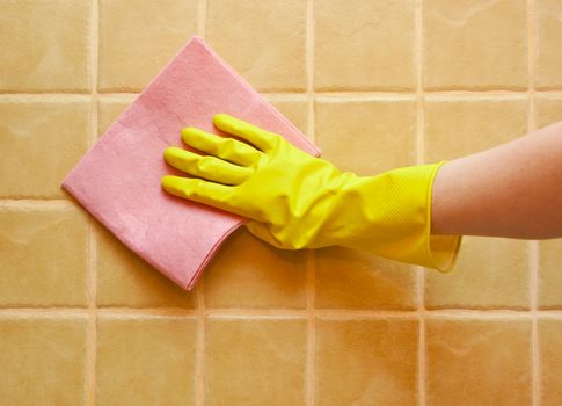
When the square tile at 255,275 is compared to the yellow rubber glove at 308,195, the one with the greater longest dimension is the yellow rubber glove.
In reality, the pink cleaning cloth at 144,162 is 156 mm wide.
